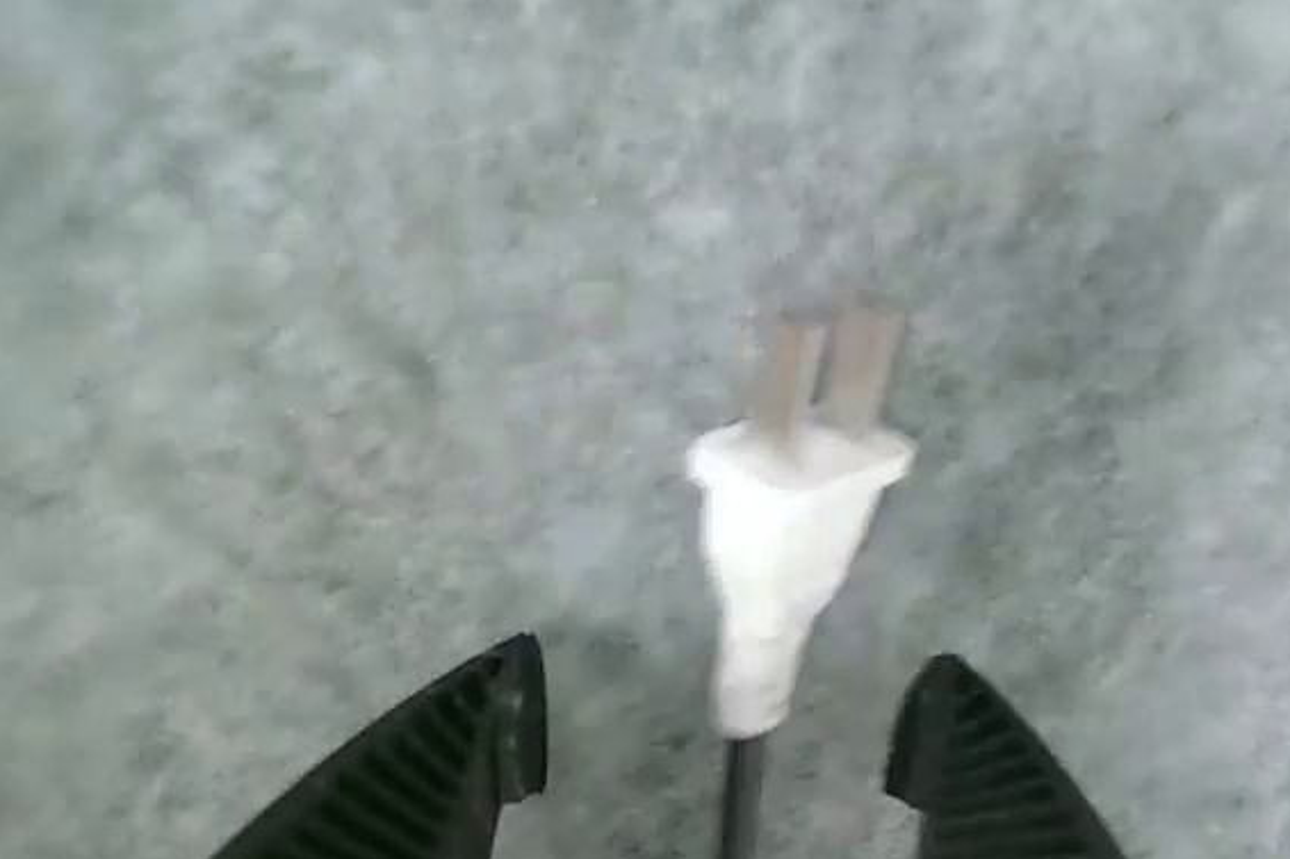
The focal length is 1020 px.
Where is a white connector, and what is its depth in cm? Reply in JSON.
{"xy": [792, 479], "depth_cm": 11.2}
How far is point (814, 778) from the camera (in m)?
0.146
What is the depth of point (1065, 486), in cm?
13.2
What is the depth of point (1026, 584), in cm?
13.7
